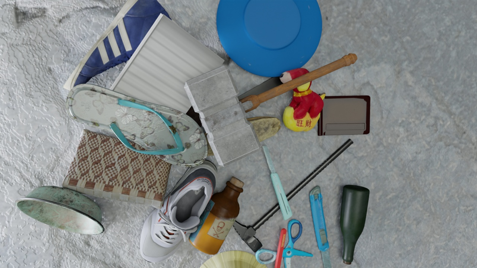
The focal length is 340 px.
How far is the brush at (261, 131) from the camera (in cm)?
70.4
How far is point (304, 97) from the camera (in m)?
0.68
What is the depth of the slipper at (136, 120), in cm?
61.3
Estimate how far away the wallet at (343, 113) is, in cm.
75.2
